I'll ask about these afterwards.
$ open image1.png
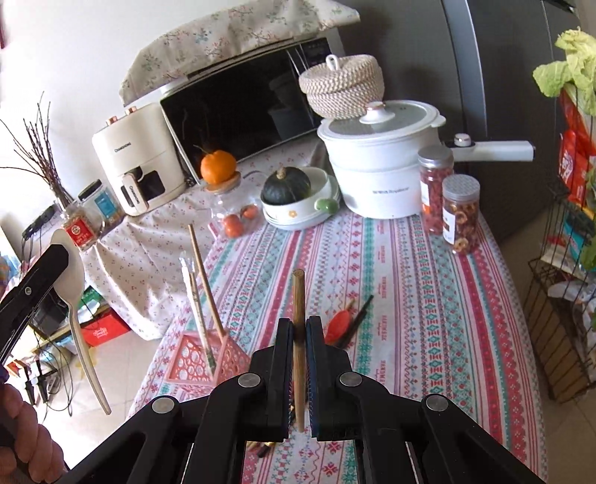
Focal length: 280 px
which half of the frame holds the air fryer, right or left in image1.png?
left

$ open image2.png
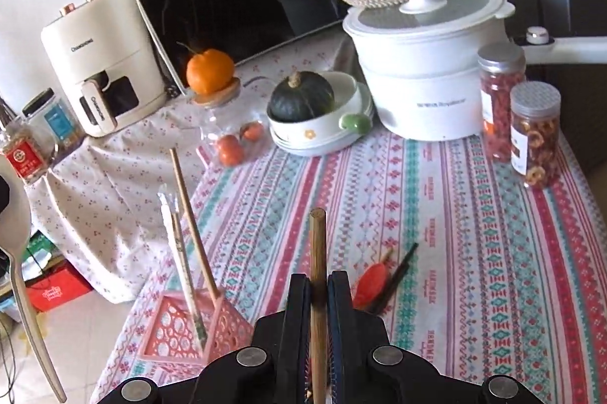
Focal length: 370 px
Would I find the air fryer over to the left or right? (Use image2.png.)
left

